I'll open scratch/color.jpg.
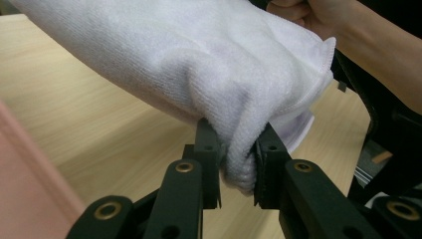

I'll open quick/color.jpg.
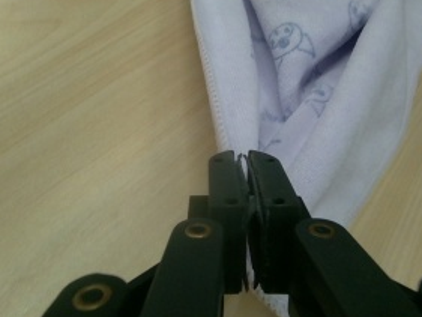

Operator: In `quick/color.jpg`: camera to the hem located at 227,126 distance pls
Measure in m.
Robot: 0.125 m
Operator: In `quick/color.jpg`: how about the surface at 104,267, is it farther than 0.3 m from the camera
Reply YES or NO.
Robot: NO
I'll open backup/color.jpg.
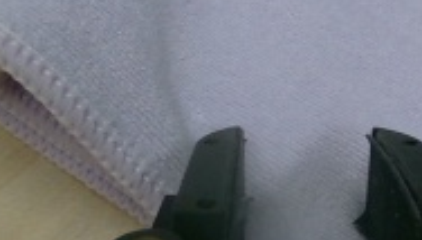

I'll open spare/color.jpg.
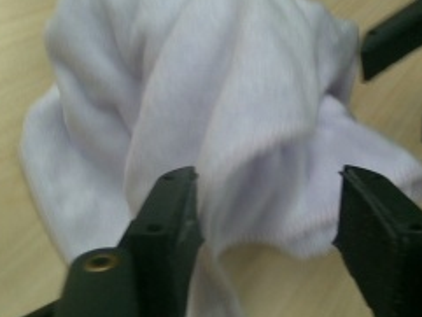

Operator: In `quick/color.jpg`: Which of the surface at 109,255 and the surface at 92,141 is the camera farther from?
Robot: the surface at 92,141
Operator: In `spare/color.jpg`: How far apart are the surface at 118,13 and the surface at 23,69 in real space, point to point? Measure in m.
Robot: 0.110 m
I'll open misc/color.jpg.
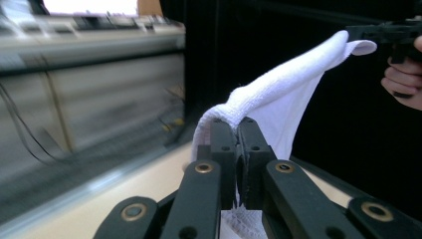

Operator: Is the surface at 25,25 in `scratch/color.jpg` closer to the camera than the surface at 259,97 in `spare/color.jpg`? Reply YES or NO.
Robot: NO
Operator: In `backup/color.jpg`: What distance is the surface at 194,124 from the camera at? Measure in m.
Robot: 0.107 m
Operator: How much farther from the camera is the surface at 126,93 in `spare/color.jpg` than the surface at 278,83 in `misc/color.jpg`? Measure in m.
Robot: 0.056 m
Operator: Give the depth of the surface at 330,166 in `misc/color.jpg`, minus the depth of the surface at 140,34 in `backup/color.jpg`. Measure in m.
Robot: 0.812 m
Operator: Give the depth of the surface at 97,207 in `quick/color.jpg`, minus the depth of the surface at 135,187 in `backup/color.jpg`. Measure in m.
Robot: 0.037 m
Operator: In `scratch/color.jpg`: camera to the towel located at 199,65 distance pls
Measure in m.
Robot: 0.092 m
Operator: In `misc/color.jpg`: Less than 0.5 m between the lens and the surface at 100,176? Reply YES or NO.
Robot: NO
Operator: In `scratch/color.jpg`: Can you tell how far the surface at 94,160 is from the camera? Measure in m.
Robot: 0.249 m
